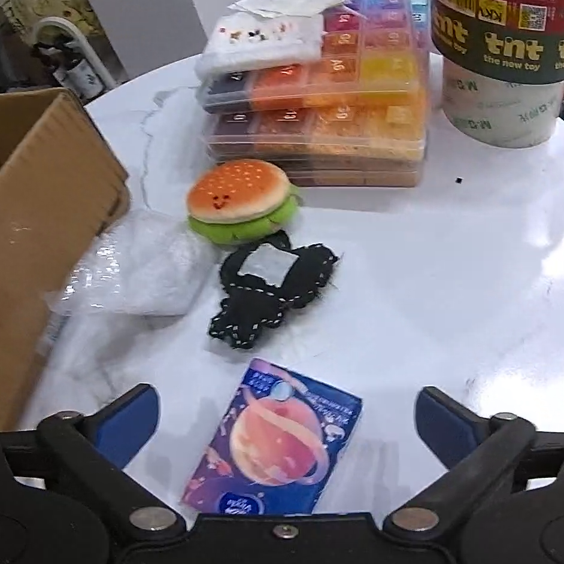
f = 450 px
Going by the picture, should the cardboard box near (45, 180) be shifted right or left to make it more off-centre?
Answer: left
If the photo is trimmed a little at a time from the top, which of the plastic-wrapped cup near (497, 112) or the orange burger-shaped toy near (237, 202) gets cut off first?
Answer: the plastic-wrapped cup
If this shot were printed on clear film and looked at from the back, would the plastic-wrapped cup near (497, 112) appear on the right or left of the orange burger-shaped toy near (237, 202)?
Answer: left
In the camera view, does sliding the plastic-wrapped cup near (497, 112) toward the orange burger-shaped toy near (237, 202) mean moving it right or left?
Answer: left
